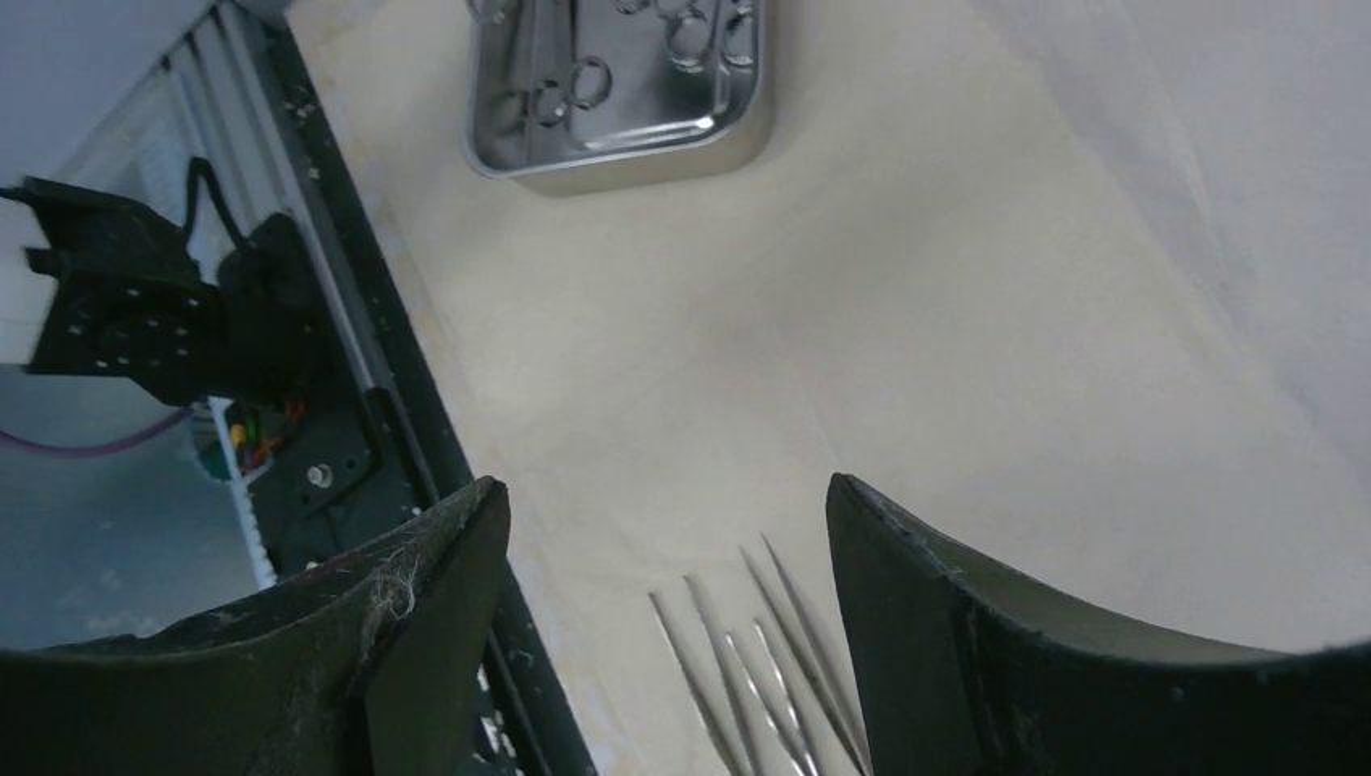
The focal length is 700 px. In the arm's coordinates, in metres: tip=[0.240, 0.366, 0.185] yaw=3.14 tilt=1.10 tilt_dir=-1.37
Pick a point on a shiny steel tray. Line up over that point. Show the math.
Shiny steel tray: pixel (621, 84)
Where the gripper would land: (812, 509)
Gap right in the image ~ -0.093 m
Gap up in the image ~ 0.225 m
Image right, in the arm's axes = (cos(yaw), sin(yaw)) = (cos(3.14), sin(3.14)) = (-1.000, 0.002)
Image up, in the arm's axes = (-sin(yaw), cos(yaw)) = (-0.002, -1.000)
Move = gap right * image right + gap up * image up = -0.093 * (-1.000, 0.002) + 0.225 * (-0.002, -1.000) = (0.093, -0.225) m
Goal = tip + move = (0.240, 0.366) + (0.093, -0.225) = (0.333, 0.141) m
Length of the move = sqrt(0.093**2 + (-0.225)**2) = 0.243 m
Lined up before the move (within 0.02 m)? 0.243 >= 0.02, so no
